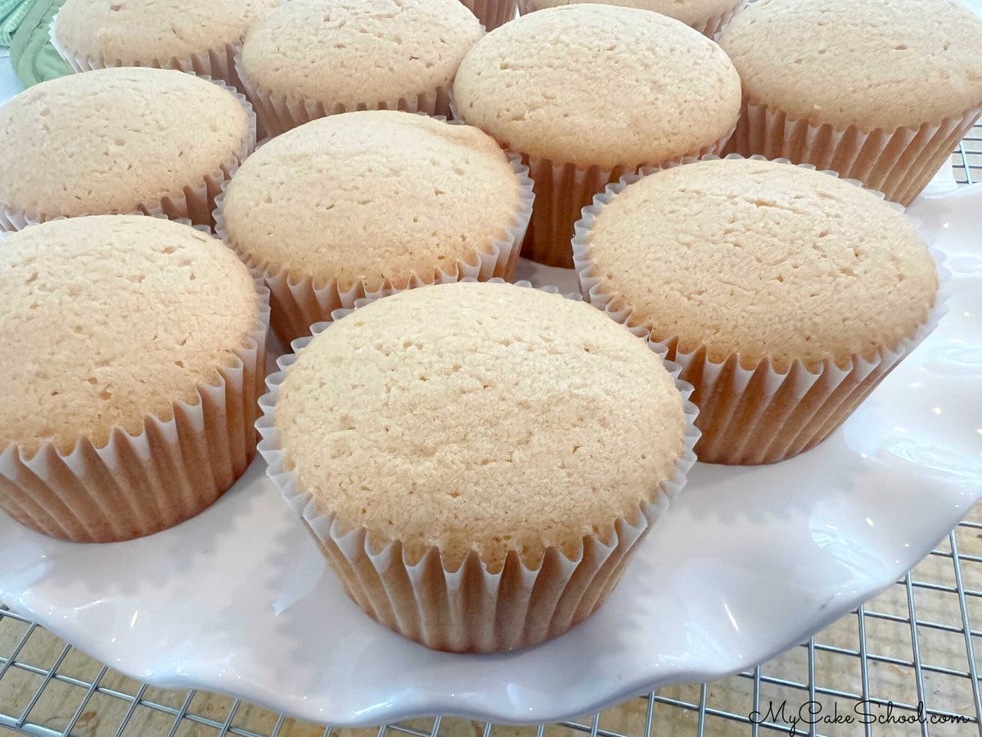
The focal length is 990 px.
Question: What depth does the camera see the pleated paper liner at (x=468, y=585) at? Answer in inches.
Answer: 6.2

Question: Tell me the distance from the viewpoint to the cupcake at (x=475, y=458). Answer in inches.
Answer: 6.2

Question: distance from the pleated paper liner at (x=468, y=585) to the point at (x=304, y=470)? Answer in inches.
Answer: 1.3

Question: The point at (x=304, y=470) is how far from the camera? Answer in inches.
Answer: 6.5

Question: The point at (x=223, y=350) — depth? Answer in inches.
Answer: 7.3

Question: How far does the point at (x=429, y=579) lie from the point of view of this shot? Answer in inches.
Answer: 6.2

